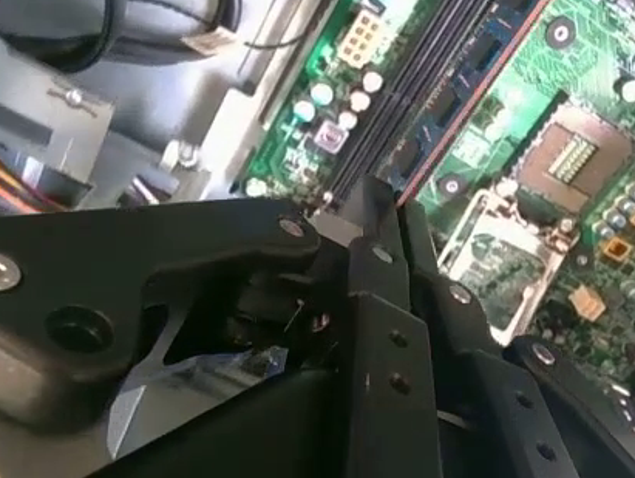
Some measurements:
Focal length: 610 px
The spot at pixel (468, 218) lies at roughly 26 cm from the camera.
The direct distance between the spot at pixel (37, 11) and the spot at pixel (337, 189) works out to 14 cm.
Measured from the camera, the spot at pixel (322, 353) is 10 cm away.
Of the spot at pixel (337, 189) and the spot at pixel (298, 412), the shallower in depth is the spot at pixel (298, 412).
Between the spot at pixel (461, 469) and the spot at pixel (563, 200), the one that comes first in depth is the spot at pixel (461, 469).
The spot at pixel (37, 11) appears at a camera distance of 25 cm.
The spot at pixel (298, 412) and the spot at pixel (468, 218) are 20 cm apart.
